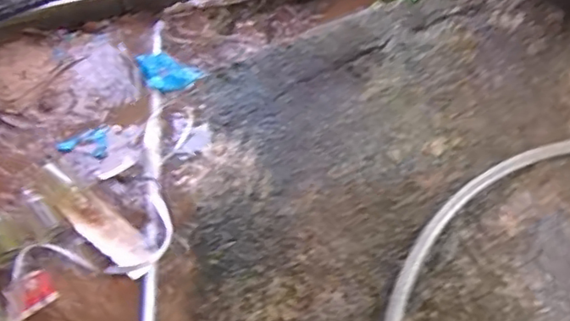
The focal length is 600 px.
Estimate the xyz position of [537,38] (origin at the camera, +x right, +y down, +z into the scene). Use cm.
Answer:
(43.9, -21.2, 104.4)

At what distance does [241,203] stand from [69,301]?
32.0 cm

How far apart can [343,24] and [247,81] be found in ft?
0.699

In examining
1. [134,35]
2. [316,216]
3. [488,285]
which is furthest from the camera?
[134,35]

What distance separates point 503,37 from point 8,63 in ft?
3.015

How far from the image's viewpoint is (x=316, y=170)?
1.026 meters

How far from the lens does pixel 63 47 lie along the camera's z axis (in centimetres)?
116.3

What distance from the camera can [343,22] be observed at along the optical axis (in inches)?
44.75

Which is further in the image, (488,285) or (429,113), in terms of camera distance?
(429,113)

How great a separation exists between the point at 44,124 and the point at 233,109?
1.139ft

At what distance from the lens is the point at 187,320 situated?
3.133 feet

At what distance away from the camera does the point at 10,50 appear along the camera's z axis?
3.736ft

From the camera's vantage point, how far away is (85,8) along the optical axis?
117.3 cm

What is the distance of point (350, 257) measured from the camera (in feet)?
3.135

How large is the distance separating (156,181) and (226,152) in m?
0.136

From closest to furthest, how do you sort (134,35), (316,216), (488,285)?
(488,285)
(316,216)
(134,35)

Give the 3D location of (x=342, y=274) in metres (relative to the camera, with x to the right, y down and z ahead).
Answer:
(0.091, 0.181, 0.947)

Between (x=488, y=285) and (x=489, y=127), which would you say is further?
(x=489, y=127)

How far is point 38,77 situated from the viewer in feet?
3.672

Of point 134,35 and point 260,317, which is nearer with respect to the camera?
point 260,317

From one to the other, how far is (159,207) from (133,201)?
4.8 centimetres

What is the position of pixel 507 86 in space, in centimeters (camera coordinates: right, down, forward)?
(37.7, -12.5, 101.7)

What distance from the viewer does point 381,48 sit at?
1.090 metres
